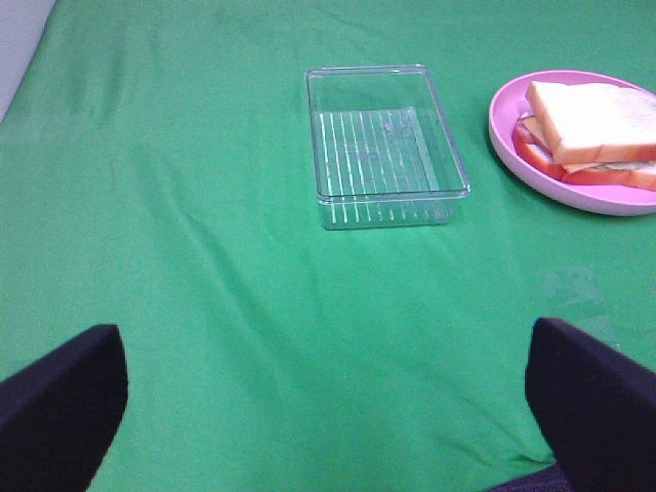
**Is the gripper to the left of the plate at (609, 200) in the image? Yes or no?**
Yes.

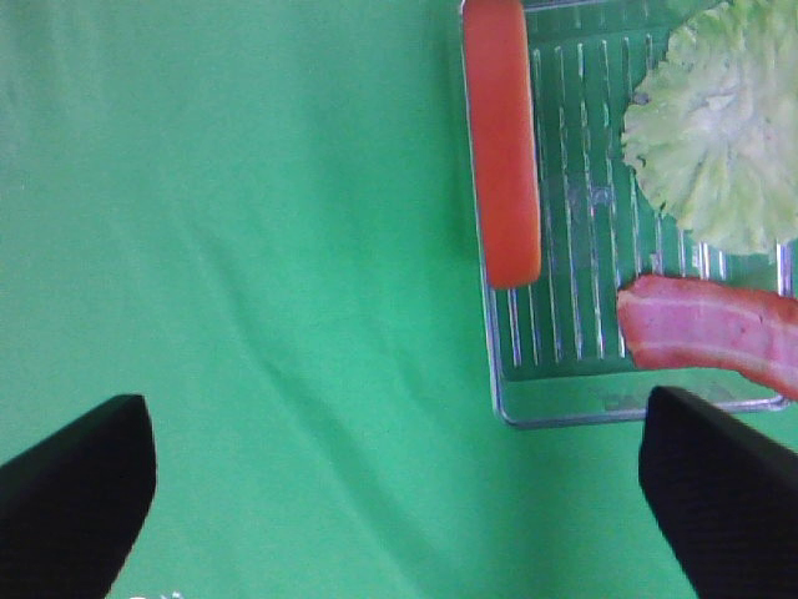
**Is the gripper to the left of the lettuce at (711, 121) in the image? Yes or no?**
Yes.

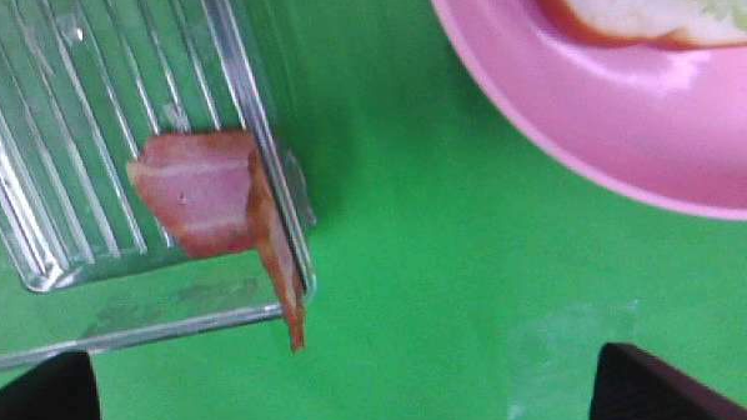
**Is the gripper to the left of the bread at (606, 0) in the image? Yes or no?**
Yes.

